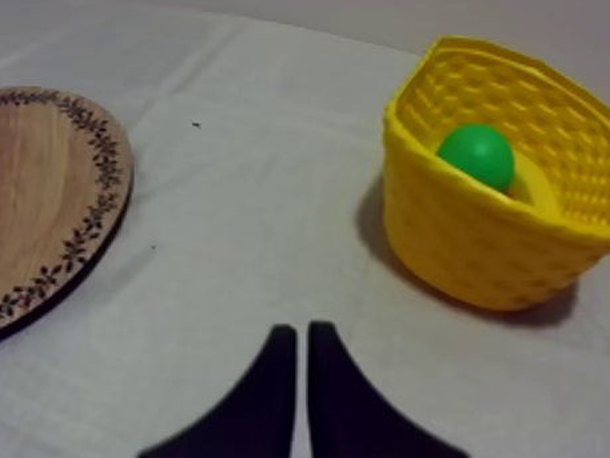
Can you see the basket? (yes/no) Yes
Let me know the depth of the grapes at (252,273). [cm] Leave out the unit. Grapes not found
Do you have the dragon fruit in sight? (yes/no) No
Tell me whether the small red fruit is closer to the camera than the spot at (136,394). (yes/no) Can't see any small red fruit
